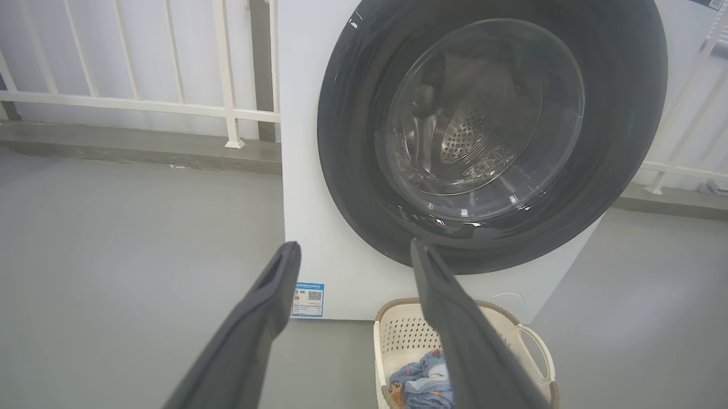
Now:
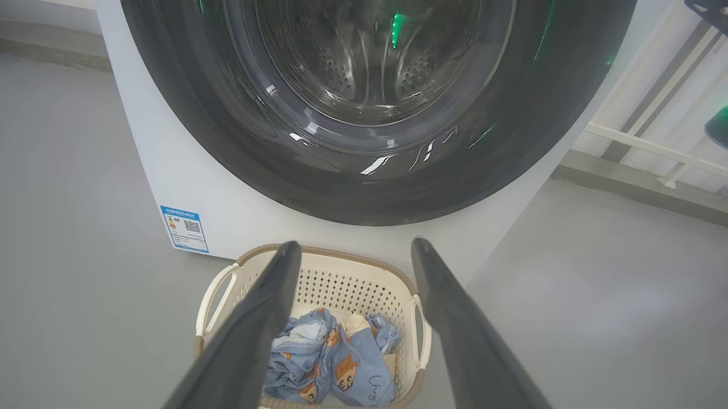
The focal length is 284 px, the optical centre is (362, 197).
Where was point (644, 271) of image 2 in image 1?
[662, 272]
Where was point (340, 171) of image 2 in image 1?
[454, 236]
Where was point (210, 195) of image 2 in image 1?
[339, 266]
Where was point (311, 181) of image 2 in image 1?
[436, 245]
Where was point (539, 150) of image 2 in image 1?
[606, 202]
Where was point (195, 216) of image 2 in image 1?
[321, 286]
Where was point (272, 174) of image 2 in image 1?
[406, 244]
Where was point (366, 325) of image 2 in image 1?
hidden
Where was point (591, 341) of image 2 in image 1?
[644, 339]
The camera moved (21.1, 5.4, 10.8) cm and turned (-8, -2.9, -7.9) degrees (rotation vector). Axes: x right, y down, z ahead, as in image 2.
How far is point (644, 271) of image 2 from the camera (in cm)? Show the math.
Same point in image 1: (662, 272)
Lens distortion: too large to triangulate
Depth by eye ≈ 79.7 cm
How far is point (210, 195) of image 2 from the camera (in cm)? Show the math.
Same point in image 1: (339, 266)
Lens distortion: small
Without the rotation = (339, 266) rotated by (8, 2.9, 7.9) degrees = (347, 222)
Parallax in x = 347 - 210 = 137 px
Pixels from centre = 347 - 362 = -15 px
Depth = (focal length · move right - pixels from centre · move ahead) / parallax = (284 · 21.1 - (-15) · 10.8) / 137 = (5992.4 - (-162)) / 137 = 6154.4 / 137 = 44.9 cm
